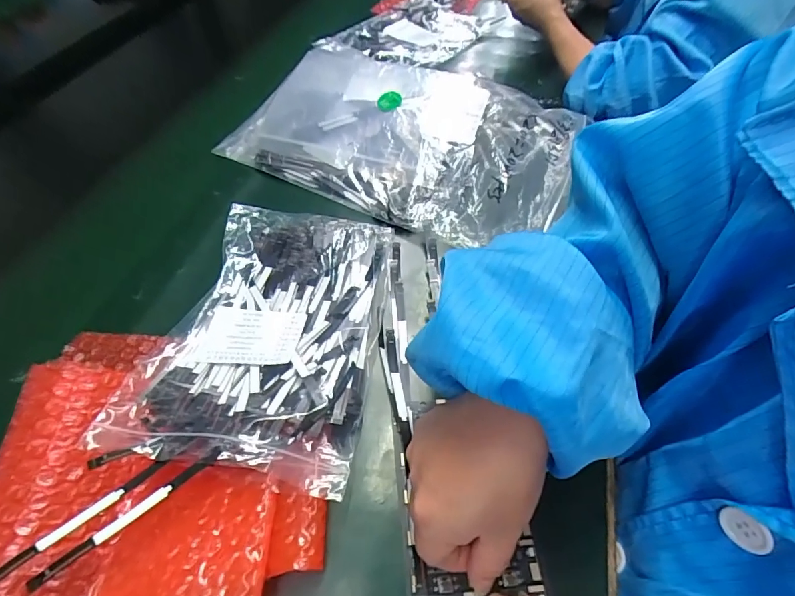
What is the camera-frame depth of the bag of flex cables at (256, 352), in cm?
32.0
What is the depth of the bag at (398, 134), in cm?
45.4
